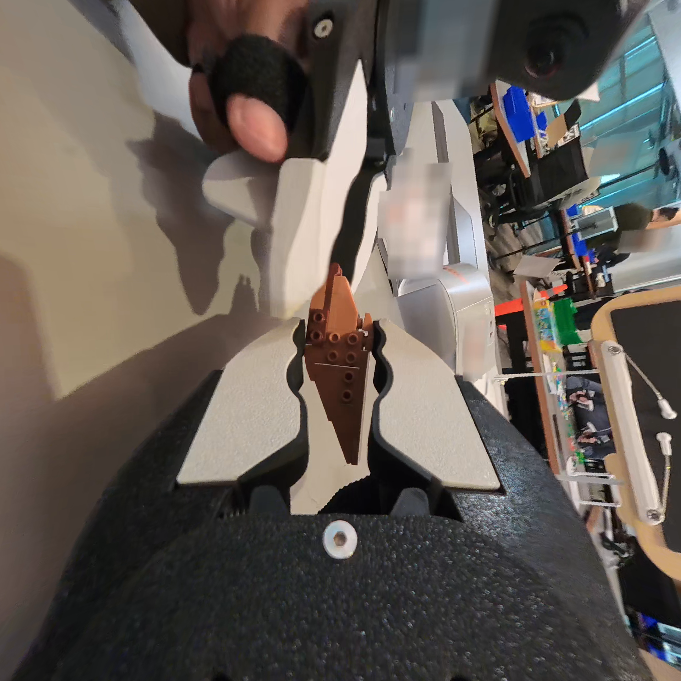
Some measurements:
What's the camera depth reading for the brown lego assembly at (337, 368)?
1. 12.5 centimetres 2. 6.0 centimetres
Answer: 1.
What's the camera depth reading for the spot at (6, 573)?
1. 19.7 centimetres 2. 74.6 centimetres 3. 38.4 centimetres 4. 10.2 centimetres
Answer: 4.
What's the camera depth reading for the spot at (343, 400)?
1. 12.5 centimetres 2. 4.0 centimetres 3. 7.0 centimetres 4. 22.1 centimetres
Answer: 1.
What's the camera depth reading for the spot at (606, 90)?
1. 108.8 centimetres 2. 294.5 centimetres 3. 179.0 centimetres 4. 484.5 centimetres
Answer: 4.
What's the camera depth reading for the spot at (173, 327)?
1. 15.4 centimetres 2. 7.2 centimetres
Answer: 1.
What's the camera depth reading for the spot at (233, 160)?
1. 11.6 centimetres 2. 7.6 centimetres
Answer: 1.
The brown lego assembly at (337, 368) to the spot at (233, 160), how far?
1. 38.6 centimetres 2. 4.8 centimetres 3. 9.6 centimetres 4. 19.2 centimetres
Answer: 3.
